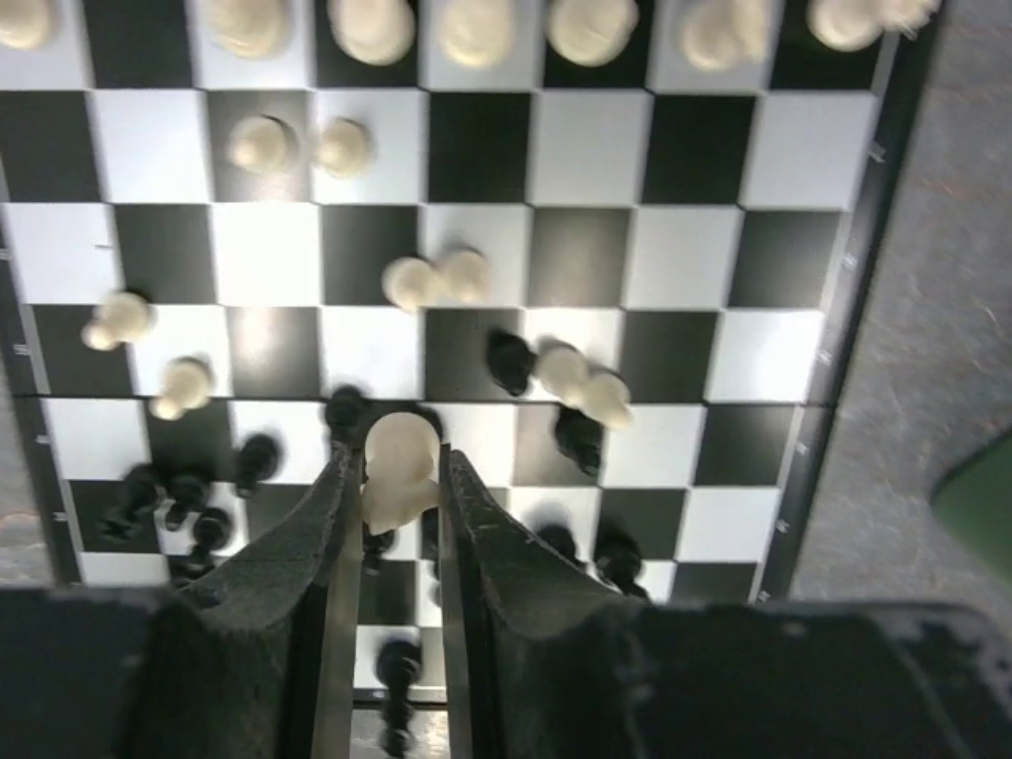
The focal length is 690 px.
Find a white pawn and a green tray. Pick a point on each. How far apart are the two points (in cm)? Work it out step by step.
White pawn: pixel (120, 323), depth ≈ 20.9 cm
Green tray: pixel (1001, 497), depth ≈ 23.2 cm
Offset across the image ≈ 29.7 cm
Depth offset = 23.2 − 20.9 = 2.3 cm
Straight-line distance = √(offset across the image² + depth offset²) = √(29.7² + 2.3²) = 29.8 cm
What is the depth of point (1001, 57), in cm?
20.0
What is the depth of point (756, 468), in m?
0.236
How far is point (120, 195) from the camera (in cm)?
20.3
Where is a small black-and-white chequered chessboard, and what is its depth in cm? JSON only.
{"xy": [666, 193], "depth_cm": 20.1}
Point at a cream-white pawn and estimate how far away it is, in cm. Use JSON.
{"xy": [187, 383], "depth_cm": 21.9}
